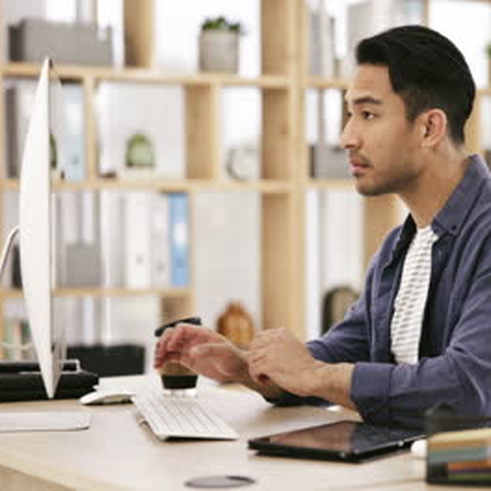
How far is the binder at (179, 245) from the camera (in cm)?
773.5
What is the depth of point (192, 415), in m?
3.540
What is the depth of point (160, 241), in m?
7.674
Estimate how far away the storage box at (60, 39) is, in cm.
741.3
